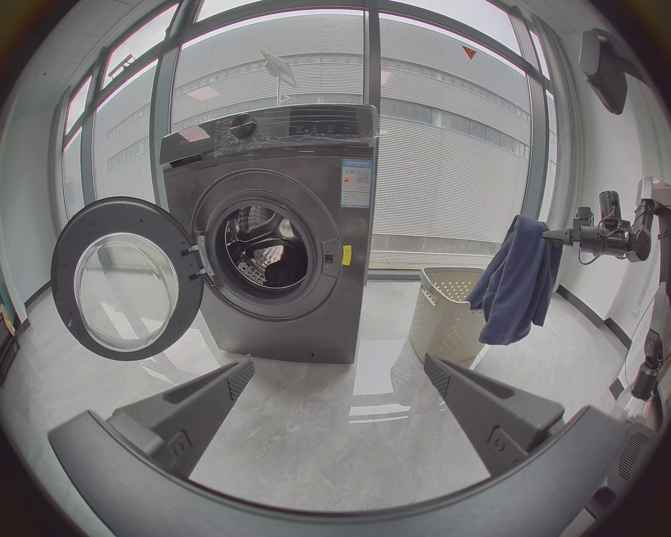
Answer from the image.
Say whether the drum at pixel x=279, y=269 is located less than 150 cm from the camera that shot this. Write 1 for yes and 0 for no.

1

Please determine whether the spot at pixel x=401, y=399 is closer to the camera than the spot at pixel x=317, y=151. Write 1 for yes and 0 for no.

0

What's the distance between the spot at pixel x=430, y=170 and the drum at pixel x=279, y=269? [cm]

around 113.9 cm

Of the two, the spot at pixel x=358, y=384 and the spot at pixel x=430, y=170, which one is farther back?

the spot at pixel x=430, y=170

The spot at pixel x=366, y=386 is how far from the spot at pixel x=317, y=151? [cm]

around 75.4 cm

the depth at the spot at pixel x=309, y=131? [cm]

around 32.9 cm

